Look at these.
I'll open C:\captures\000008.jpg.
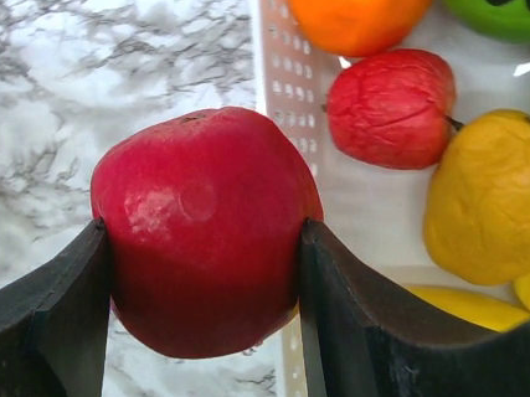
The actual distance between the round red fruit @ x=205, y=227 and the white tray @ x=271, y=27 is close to 6.3 in.
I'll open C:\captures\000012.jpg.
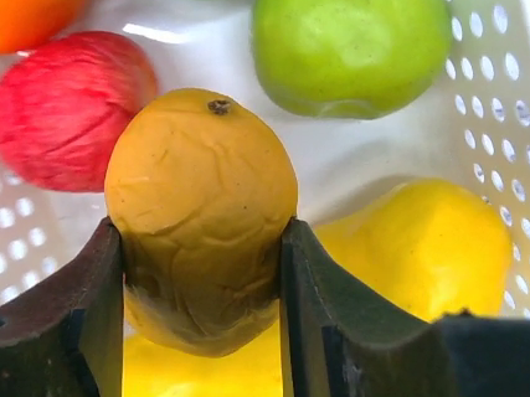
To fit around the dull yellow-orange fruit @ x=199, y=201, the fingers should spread 1.8 in.
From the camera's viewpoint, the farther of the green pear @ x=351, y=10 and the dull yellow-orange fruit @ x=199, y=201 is the green pear.
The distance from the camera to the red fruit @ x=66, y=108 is 6.6 in.
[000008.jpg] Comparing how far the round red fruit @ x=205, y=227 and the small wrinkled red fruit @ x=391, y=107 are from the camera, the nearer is the round red fruit.
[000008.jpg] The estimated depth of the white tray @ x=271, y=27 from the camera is 9.9 in.
